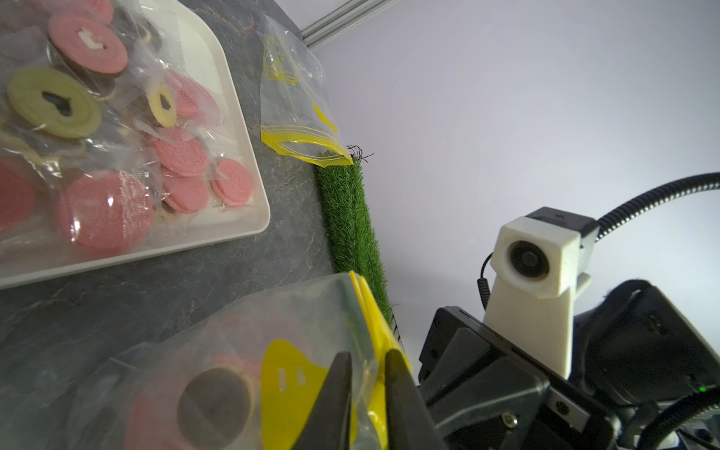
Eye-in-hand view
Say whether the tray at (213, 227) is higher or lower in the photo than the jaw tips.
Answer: The tray at (213, 227) is higher in the photo.
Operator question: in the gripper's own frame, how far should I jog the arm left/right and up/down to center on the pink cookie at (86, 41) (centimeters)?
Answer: Go 15.4 centimeters to the left and 10.9 centimeters up.
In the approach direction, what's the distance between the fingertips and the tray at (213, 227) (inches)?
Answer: It's 5.7 inches.
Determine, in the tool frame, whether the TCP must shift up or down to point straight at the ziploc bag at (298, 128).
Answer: To aim directly at the ziploc bag at (298, 128), the end effector must shift, in its own frame, up.
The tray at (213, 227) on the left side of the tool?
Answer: yes
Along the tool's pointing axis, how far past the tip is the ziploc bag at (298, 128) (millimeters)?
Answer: Roughly 324 millimeters.
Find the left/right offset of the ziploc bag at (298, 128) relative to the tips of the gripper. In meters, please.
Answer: Close to 0.093 meters to the left.
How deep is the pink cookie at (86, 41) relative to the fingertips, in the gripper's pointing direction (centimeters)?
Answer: Close to 10.6 centimeters.
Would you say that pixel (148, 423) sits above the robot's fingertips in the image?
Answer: No.
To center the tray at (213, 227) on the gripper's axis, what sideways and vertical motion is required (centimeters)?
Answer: The alignment correction needed for the tray at (213, 227) in gripper coordinates is 13.8 centimeters to the left and 2.2 centimeters down.
